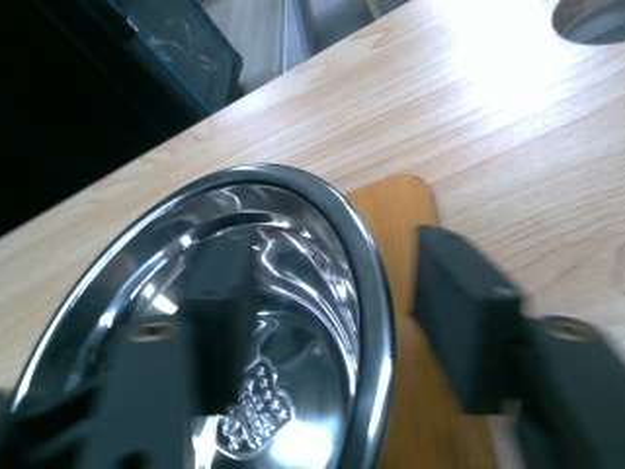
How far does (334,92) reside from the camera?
0.757ft

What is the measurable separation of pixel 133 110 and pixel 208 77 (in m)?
0.427

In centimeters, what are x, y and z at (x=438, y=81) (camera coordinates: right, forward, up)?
(5.6, 19.2, 6.9)

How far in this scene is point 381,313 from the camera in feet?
0.252

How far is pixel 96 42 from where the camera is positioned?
3.532 ft

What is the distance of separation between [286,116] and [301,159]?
43mm

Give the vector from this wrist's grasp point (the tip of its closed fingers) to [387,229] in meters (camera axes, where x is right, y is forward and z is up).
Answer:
(0.021, 0.044, 0.008)

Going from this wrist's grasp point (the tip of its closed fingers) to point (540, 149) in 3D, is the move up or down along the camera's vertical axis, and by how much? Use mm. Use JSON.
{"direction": "up", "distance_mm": 35}

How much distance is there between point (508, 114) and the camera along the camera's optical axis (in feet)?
0.528

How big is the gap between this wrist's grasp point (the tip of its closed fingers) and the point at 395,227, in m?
0.050

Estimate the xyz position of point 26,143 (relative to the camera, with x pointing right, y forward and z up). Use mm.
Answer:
(-741, 1073, 235)

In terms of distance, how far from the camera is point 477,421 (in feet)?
0.358

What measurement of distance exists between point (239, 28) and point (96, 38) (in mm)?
1277

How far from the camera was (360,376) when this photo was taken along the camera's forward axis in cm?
6.7

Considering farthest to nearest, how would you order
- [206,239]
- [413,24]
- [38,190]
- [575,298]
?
[38,190] > [413,24] > [206,239] > [575,298]

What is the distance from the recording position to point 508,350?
0.072m

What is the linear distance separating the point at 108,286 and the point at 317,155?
0.111 meters

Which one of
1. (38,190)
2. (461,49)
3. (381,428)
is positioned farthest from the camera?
(38,190)

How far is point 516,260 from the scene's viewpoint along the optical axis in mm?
130

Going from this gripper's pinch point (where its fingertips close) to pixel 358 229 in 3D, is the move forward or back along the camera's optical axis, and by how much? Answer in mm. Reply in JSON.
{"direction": "back", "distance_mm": 29}

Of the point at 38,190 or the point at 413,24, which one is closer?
the point at 413,24

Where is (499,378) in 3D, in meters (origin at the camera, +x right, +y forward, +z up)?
(0.032, 0.074, -0.025)

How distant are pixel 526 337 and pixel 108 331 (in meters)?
0.145

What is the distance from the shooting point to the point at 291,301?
0.134m

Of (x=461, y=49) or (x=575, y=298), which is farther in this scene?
(x=461, y=49)

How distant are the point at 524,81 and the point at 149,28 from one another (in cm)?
140.2

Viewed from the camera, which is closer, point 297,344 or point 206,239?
point 297,344
